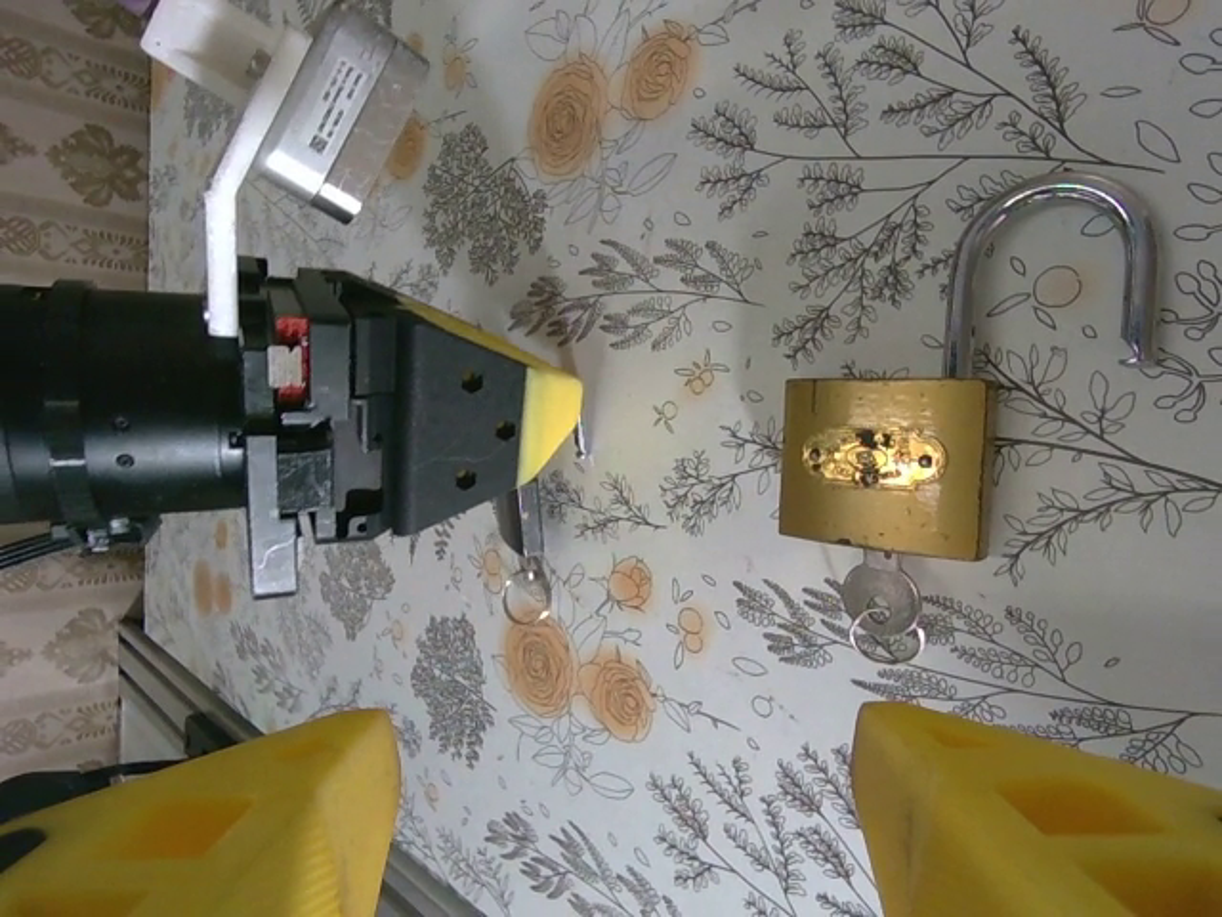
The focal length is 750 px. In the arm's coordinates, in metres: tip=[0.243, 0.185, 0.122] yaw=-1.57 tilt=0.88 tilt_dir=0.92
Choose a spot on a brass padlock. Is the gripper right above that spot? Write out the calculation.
Brass padlock: at (888, 465)
Going straight down, the gripper lands at: (953, 621)
Offset right in the picture ≈ -0.006 m
Offset up in the picture ≈ 0.036 m
Picture right, in the arm's axes = (cos(yaw), sin(yaw)) = (cos(-1.57), sin(-1.57)) = (0.001, -1.000)
Picture up, in the arm's axes = (-sin(yaw), cos(yaw)) = (1.000, 0.001)
Move = offset right * picture right + offset up * picture up = -0.006 * (0.001, -1.000) + 0.036 * (1.000, 0.001) = (0.036, 0.006) m
Target = tip + move = (0.243, 0.185) + (0.036, 0.006) = (0.279, 0.191) m
Distance to move = sqrt(0.036^2 + 0.006^2) = 0.036 m
Lined up (within 0.02 m)? 0.036 >= 0.02, so no
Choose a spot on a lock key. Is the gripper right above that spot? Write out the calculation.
Lock key: at (879, 608)
Going straight down, the gripper lands at: (953, 621)
Offset right in the picture ≈ -0.014 m
Offset up in the picture ≈ 0.003 m
Picture right, in the arm's axes = (cos(yaw), sin(yaw)) = (cos(-1.57), sin(-1.57)) = (0.001, -1.000)
Picture up, in the arm's axes = (-sin(yaw), cos(yaw)) = (1.000, 0.001)
Move = offset right * picture right + offset up * picture up = -0.014 * (0.001, -1.000) + 0.003 * (1.000, 0.001) = (0.003, 0.014) m
Target = tip + move = (0.243, 0.185) + (0.003, 0.014) = (0.246, 0.199) m
Distance to move = sqrt(0.003^2 + 0.014^2) = 0.014 m
Lined up (within 0.02 m)? 0.014 < 0.02, so yes
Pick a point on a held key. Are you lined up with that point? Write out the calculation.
Held key: at (526, 545)
Going straight down, the gripper lands at: (953, 621)
Offset right in the picture ≈ -0.140 m
Offset up in the picture ≈ 0.014 m
Picture right, in the arm's axes = (cos(yaw), sin(yaw)) = (cos(-1.57), sin(-1.57)) = (0.001, -1.000)
Picture up, in the arm's axes = (-sin(yaw), cos(yaw)) = (1.000, 0.001)
Move = offset right * picture right + offset up * picture up = -0.140 * (0.001, -1.000) + 0.014 * (1.000, 0.001) = (0.014, 0.140) m
Target = tip + move = (0.243, 0.185) + (0.014, 0.140) = (0.257, 0.325) m
Distance to move = sqrt(0.014^2 + 0.140^2) = 0.141 m
Lined up (within 0.02 m)? 0.141 >= 0.02, so no
